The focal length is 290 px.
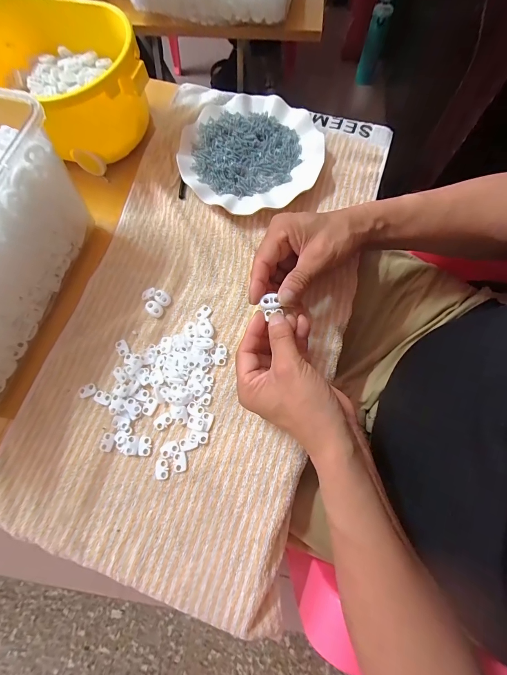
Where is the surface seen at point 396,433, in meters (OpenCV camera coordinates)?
(0.167, 0.112, 0.347)

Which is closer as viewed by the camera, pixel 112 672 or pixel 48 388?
pixel 48 388

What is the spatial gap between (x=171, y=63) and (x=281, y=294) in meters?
1.38

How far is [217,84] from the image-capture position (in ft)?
3.45

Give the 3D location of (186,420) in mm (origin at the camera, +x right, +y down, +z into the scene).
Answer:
(-69, 86, 303)

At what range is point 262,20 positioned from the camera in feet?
1.51

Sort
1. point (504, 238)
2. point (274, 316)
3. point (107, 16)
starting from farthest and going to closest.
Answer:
point (107, 16), point (504, 238), point (274, 316)

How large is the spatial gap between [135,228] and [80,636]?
0.91 metres

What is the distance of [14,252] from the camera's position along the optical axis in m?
0.27

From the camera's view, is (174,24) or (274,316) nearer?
(274,316)

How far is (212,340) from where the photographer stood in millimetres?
322

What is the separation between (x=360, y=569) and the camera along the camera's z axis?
21.7 centimetres

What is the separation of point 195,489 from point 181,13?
2.326ft

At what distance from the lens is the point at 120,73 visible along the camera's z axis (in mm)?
312

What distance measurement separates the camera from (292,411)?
231mm

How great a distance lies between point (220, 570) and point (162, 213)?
0.40 metres

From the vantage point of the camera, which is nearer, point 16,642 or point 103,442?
point 103,442

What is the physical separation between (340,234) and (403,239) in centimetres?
8.5

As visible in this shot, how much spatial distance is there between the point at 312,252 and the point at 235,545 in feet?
0.92

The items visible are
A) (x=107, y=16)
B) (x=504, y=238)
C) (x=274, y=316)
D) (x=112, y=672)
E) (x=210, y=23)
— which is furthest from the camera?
(x=112, y=672)

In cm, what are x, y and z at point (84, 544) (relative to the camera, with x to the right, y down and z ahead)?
(-16.0, 19.6, 27.7)

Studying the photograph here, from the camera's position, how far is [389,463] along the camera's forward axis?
13.27 inches

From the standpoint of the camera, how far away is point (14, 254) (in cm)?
26.6
